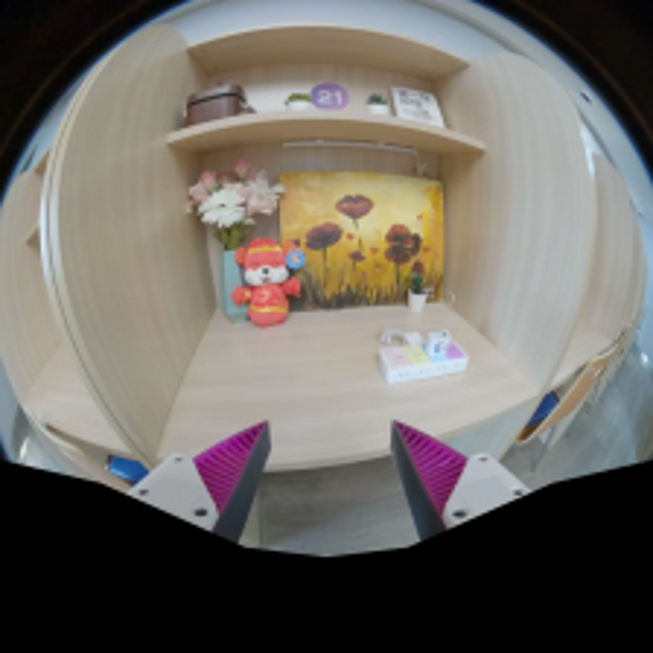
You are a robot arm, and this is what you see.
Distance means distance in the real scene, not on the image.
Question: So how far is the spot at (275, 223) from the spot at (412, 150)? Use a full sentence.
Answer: Measured point to point, the spot at (275, 223) and the spot at (412, 150) are 19 in apart.

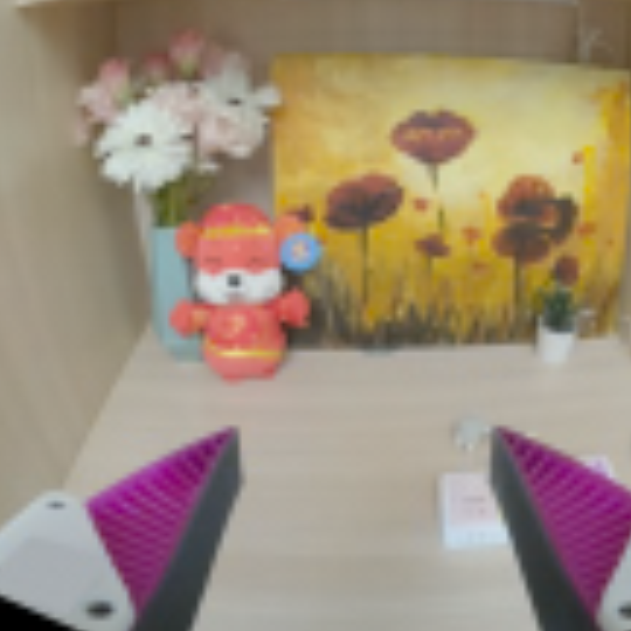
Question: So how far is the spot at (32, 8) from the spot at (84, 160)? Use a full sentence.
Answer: Measured point to point, the spot at (32, 8) and the spot at (84, 160) are 9 in apart.

